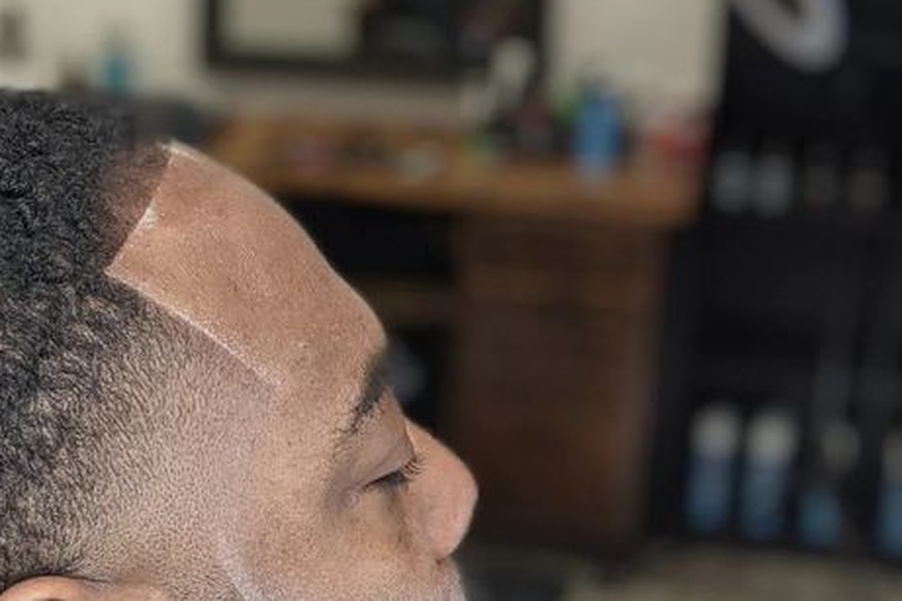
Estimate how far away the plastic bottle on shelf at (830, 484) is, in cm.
350.2
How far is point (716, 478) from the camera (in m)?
3.500
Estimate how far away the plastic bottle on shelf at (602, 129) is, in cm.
328.5
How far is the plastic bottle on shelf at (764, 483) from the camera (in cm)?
347.5
